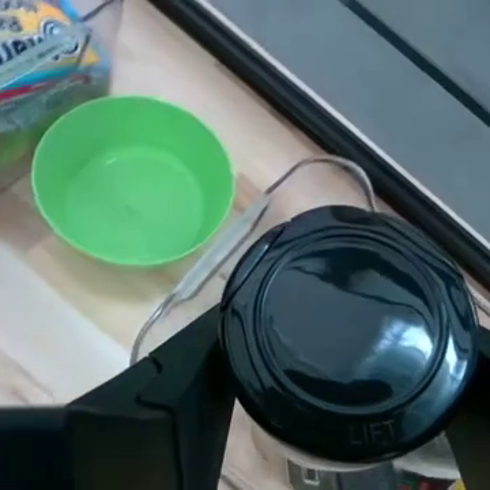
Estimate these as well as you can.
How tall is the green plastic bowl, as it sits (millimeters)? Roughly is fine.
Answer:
43 mm
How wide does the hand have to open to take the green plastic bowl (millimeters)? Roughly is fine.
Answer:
120 mm
